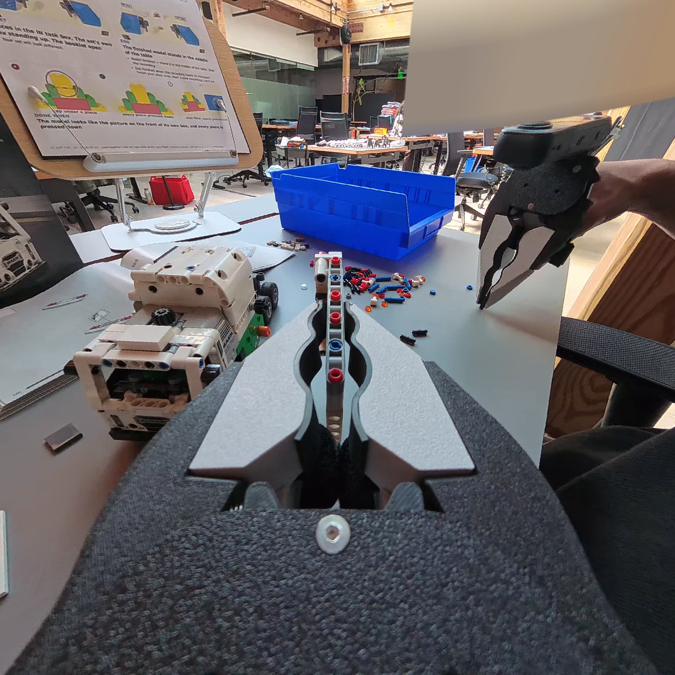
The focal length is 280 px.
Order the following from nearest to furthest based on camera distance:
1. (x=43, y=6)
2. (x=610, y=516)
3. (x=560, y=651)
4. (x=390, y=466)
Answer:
(x=560, y=651) → (x=390, y=466) → (x=610, y=516) → (x=43, y=6)

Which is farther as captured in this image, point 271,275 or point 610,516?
point 271,275

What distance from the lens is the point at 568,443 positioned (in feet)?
1.000

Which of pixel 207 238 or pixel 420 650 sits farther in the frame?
pixel 207 238

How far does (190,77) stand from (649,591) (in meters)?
0.739

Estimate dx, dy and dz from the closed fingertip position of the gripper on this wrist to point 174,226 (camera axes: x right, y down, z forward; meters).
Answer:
(-0.309, -0.196, 0.385)

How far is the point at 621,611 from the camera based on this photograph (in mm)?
150

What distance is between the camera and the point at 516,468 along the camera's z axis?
0.064 meters

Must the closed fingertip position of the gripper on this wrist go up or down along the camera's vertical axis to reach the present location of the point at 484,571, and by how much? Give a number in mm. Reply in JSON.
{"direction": "down", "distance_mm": 52}

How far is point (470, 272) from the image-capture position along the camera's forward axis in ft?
1.445

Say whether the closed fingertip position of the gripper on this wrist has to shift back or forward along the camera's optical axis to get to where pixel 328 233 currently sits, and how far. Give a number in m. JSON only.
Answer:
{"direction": "forward", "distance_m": 0.367}

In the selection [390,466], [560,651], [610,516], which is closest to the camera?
[560,651]

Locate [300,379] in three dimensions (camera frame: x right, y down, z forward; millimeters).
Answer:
(-12, 13, 89)

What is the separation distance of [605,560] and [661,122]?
668.7cm

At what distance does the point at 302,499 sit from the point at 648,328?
0.831 meters

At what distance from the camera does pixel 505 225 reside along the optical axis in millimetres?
313

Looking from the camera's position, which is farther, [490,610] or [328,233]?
[328,233]

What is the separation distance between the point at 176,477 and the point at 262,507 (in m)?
0.021

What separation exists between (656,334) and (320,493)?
83.2 cm

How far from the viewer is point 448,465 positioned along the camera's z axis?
0.065 m

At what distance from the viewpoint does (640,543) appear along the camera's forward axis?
0.543ft

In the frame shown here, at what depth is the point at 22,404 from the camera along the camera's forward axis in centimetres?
21.7

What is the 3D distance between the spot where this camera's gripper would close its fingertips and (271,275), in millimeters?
287

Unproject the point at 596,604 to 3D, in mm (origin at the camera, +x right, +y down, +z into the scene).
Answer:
(41, 43, 45)

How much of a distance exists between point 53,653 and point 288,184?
0.569m

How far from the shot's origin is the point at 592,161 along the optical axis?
0.252 metres

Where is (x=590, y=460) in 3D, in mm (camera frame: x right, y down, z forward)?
(243, 118, 272)
